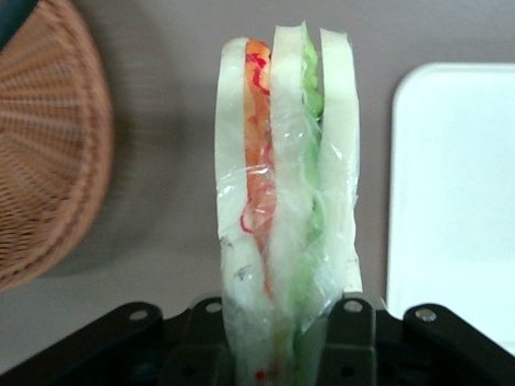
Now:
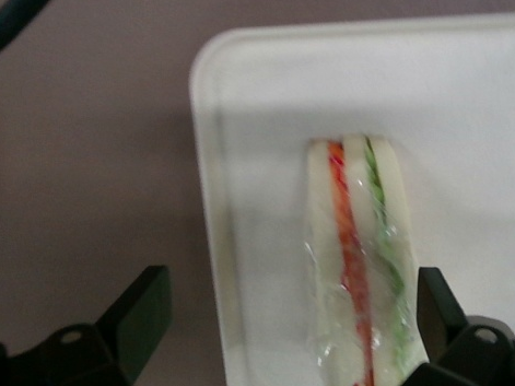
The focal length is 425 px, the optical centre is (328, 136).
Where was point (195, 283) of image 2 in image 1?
[364, 255]
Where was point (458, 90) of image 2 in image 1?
out of view
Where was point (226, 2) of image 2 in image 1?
[424, 43]
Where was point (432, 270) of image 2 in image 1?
on the gripper
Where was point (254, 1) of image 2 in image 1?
[445, 44]
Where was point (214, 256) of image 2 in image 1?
[392, 232]
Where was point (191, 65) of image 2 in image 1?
[389, 87]
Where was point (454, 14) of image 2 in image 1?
out of view
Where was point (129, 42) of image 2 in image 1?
hidden
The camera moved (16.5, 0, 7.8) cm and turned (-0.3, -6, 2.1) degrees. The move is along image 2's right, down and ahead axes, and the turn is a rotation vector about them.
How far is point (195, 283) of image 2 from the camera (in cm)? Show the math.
Match in image 1: (364, 255)
Lens distortion: small
Corrected for the turn = (364, 255) rotated by (0.3, 6, -2.1) degrees = (414, 252)
Disparity in x = 414 - 195 = 219 px
Pixels from centre = 414 - 328 = 86 px
Depth = (focal length * move right - pixels from centre * move ahead) / disparity = (425 * 16.5 - 86 * 7.8) / 219 = (7012.5 - 670.8) / 219 = 6341.7 / 219 = 29.0 cm
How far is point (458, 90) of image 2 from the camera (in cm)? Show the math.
Match in image 1: out of view, so can't triangulate
Depth ~ 23.4 cm
